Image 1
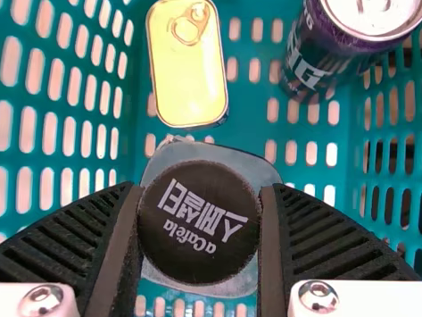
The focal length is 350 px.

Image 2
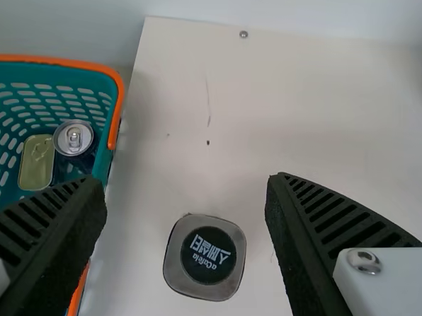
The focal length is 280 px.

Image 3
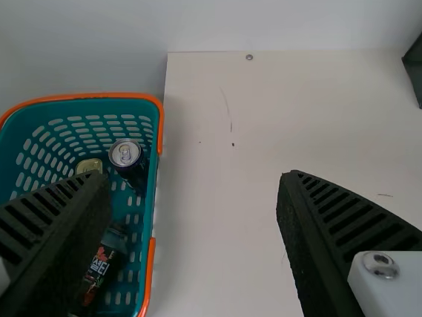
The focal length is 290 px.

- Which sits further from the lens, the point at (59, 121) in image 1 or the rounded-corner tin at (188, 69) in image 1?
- The rounded-corner tin at (188, 69) in image 1, by depth.
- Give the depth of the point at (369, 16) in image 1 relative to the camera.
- Roughly 0.16 m.
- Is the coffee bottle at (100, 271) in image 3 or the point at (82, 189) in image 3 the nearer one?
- The point at (82, 189) in image 3 is nearer the lens.
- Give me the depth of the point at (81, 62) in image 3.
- About 0.62 m.
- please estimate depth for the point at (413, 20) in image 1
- I'd say 0.15 m.
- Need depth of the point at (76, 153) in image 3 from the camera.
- It's about 0.62 m away.
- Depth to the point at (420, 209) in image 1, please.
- Roughly 0.19 m.
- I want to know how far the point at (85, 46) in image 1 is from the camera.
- Looks like 0.24 m.
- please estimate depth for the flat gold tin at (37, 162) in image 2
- Approximately 0.46 m.
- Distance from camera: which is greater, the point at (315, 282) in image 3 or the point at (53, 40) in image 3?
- The point at (53, 40) in image 3, it's more distant.
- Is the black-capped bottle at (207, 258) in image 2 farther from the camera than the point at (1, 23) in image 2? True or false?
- False.
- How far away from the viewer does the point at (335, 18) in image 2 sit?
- 0.45 m, roughly.
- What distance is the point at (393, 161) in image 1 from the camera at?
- Its depth is about 0.23 m.
